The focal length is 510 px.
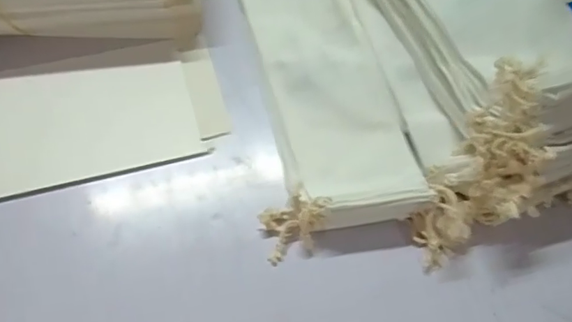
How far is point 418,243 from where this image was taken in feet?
1.297

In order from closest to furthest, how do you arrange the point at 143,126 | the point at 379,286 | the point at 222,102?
the point at 379,286 → the point at 222,102 → the point at 143,126

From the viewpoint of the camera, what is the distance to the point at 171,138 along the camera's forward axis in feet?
1.661

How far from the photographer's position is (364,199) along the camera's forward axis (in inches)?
15.09

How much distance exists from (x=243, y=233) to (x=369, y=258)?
0.103 m

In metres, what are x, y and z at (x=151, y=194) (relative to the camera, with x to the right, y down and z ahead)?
(-0.111, 0.029, 0.417)

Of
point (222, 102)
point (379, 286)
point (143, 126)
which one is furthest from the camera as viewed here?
point (143, 126)

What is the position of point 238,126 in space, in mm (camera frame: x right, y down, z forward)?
(-42, -30, 452)

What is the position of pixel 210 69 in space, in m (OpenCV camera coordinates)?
(-0.071, -0.084, 0.484)

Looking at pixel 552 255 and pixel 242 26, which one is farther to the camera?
pixel 242 26

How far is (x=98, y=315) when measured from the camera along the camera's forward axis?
1.221 feet

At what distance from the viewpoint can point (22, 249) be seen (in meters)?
0.392

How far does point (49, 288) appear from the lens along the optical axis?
0.379m

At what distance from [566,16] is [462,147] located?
0.428 feet

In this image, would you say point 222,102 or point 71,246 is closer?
point 71,246

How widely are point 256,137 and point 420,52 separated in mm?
163

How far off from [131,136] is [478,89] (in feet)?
1.063

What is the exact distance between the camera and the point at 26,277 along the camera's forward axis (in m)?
0.382

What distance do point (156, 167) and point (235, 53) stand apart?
14.0 cm

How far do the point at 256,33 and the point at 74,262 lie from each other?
0.873ft

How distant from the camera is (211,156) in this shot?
43.8 centimetres

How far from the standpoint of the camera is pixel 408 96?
0.453 meters
